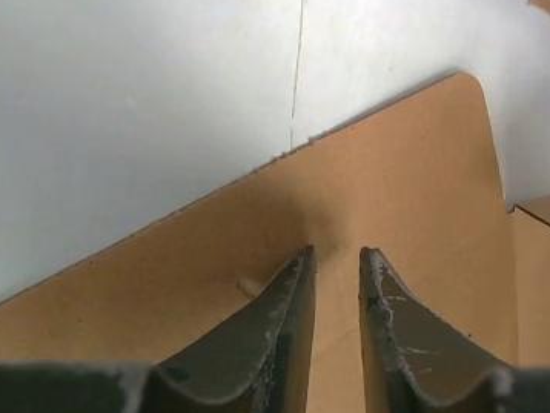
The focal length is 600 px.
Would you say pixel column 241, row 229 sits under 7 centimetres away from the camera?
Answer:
no
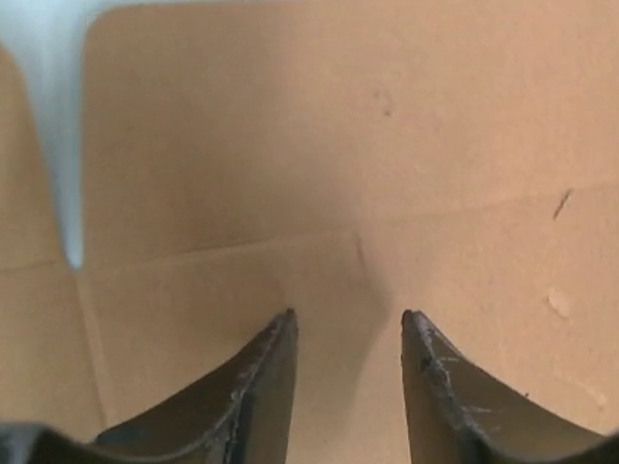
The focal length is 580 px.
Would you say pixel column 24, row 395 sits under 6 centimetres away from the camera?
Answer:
no
